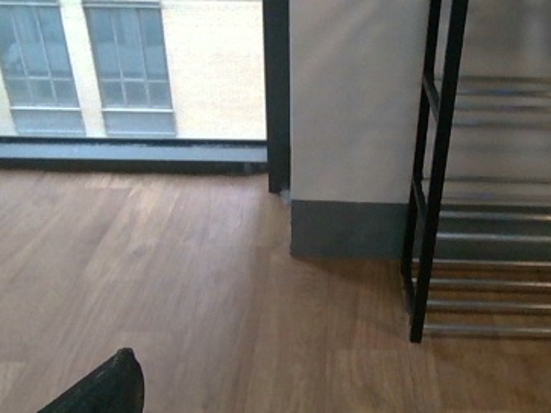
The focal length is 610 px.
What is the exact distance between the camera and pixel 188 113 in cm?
146.6

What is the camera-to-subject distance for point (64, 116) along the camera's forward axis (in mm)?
1513

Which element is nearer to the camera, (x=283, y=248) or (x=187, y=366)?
(x=187, y=366)

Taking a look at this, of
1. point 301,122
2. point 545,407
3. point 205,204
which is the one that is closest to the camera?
point 545,407

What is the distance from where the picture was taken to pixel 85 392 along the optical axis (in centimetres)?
8.3

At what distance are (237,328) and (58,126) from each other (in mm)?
873

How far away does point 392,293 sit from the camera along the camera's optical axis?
941 millimetres

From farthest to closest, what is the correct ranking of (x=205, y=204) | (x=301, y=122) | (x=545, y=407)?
(x=205, y=204)
(x=301, y=122)
(x=545, y=407)

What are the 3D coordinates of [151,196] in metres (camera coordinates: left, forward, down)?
(0.255, 1.283, -0.019)

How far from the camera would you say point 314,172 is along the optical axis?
964 millimetres

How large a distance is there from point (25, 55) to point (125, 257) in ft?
2.146

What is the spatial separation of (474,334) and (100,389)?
0.837 meters

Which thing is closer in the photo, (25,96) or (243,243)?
(243,243)

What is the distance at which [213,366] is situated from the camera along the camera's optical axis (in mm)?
819

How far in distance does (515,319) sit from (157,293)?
0.556 meters

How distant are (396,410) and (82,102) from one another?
1092 mm

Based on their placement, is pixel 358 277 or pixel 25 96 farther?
pixel 25 96

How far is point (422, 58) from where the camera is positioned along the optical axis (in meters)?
0.842

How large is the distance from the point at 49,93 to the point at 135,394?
4.974 feet

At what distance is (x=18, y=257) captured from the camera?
110.1 cm

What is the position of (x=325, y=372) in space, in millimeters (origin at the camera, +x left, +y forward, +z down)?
(-67, 796, 222)

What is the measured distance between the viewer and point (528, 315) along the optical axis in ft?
2.874

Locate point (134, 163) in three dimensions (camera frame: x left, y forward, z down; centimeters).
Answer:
(31.2, 139.0, -9.5)
